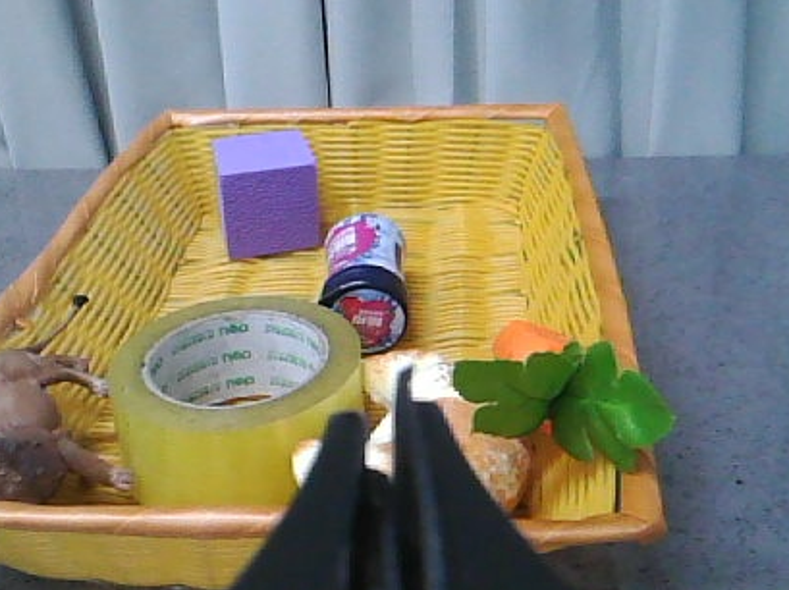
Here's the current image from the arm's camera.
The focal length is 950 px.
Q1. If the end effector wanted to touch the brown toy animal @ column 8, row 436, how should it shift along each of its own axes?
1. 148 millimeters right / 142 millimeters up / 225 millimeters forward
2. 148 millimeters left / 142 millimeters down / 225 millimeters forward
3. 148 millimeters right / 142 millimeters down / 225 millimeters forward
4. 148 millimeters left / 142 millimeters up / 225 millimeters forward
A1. 2

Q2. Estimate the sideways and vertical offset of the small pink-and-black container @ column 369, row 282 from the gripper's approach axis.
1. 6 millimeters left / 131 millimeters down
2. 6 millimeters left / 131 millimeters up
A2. 1

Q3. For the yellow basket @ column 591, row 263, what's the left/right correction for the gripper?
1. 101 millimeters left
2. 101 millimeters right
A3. 2

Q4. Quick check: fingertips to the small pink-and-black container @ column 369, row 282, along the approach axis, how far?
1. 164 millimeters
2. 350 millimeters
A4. 2

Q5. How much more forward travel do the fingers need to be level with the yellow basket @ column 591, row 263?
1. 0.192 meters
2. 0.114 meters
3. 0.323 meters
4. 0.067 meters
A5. 3

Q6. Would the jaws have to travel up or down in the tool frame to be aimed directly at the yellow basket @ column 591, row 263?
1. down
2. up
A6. 1

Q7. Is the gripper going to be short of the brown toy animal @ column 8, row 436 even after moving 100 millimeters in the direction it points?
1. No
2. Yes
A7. 2

